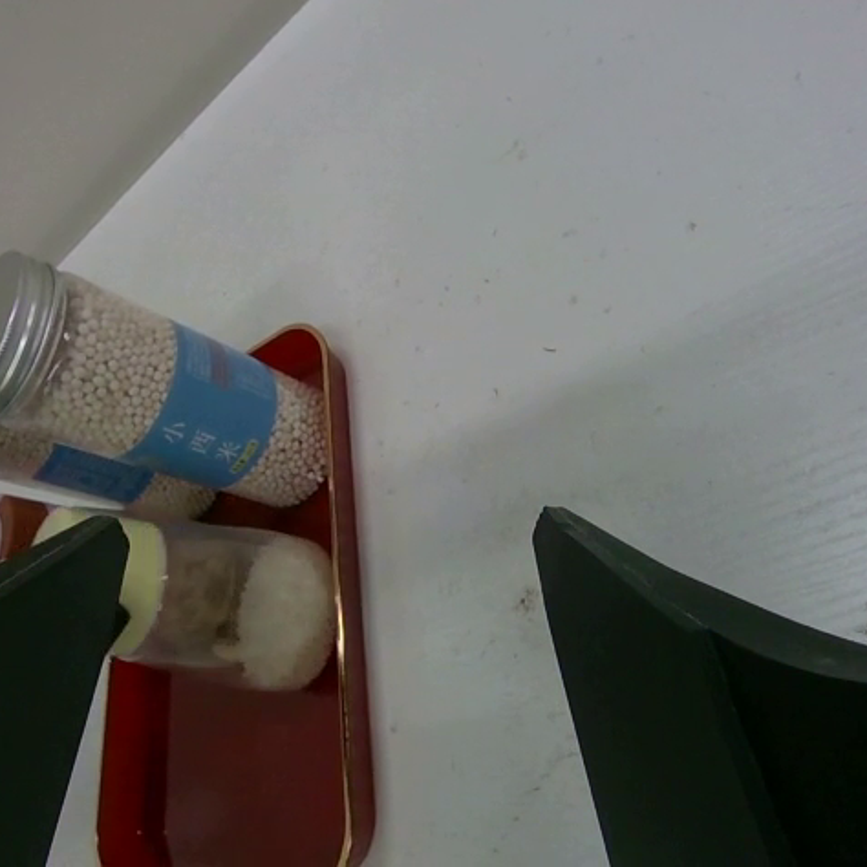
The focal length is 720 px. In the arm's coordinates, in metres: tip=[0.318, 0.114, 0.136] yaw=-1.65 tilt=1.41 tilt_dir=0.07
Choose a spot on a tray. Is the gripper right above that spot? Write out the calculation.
Tray: at (240, 776)
Where the gripper would land: (596, 617)
Error right in the picture ~ -0.170 m
Error up in the picture ~ -0.040 m
Picture right, in the arm's axes = (cos(yaw), sin(yaw)) = (cos(-1.65), sin(-1.65)) = (-0.079, -0.997)
Picture up, in the arm's axes = (-sin(yaw), cos(yaw)) = (0.997, -0.079)
Move = error right * picture right + error up * picture up = -0.170 * (-0.079, -0.997) + (-0.040) * (0.997, -0.079) = (-0.026, 0.173) m
Target = tip + move = (0.318, 0.114) + (-0.026, 0.173) = (0.292, 0.287) m
Distance to move = sqrt((-0.026)**2 + 0.173**2) = 0.175 m
Lined up (within 0.02 m)? 0.175 >= 0.02, so no
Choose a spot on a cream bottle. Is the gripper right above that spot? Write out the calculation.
Cream bottle: at (222, 602)
Where the gripper would land: (596, 617)
Error right in the picture ~ -0.110 m
Error up in the picture ~ 0.014 m
Picture right, in the arm's axes = (cos(yaw), sin(yaw)) = (cos(-1.65), sin(-1.65)) = (-0.079, -0.997)
Picture up, in the arm's axes = (-sin(yaw), cos(yaw)) = (0.997, -0.079)
Move = error right * picture right + error up * picture up = -0.110 * (-0.079, -0.997) + 0.014 * (0.997, -0.079) = (0.023, 0.109) m
Target = tip + move = (0.318, 0.114) + (0.023, 0.109) = (0.341, 0.223) m
Distance to move = sqrt(0.023**2 + 0.109**2) = 0.111 m
Lined up (within 0.02 m)? 0.111 >= 0.02, so no
